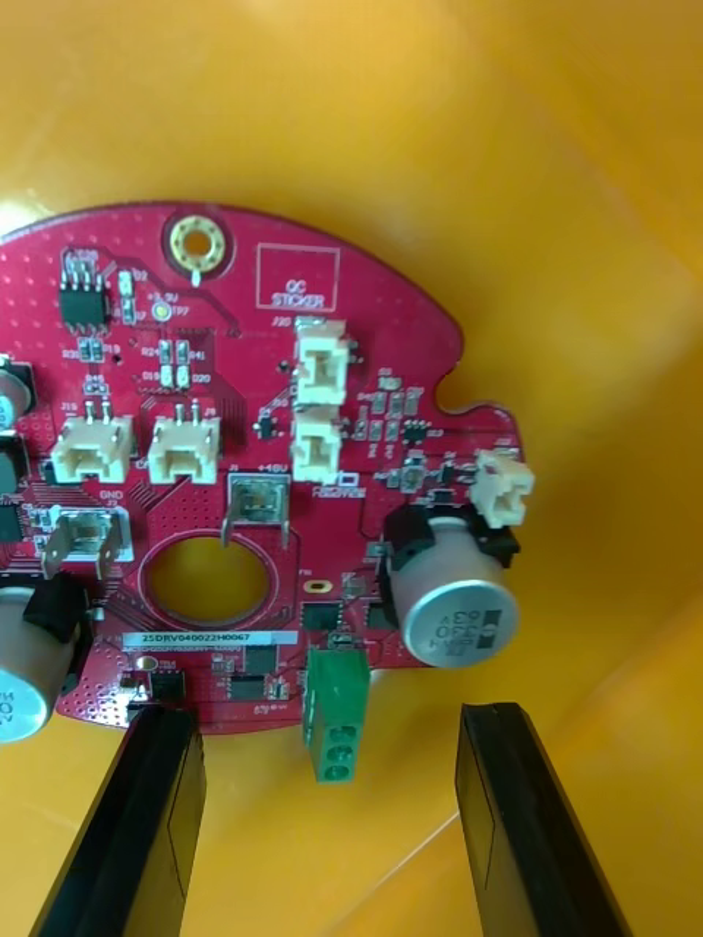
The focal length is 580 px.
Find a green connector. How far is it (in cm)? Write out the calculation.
Pixel: (337, 691)
Edge pixels: (329, 781), (340, 651)
Size in pixels = sqrt((340 - 329)^2 + (781 - 651)^2) = 130 px
Real size ≈ 2.0 cm
Depth = focal length * real size / size in pixels = 580 * 2.0 / 130 = 8.9 cm
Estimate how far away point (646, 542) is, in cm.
10.3
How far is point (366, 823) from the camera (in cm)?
12.2
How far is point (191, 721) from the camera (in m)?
0.094
